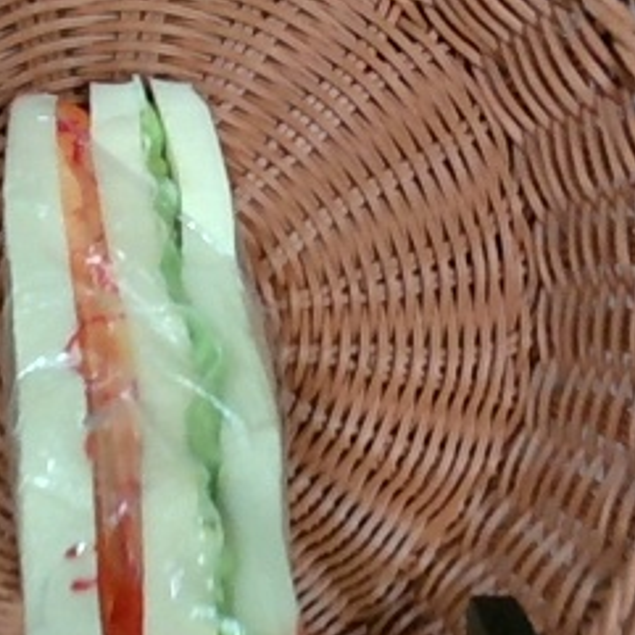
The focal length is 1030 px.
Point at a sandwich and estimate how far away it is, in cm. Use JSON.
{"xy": [162, 607], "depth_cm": 16.9}
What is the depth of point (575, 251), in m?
0.261
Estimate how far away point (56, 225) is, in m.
0.216
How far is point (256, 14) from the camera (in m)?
0.259
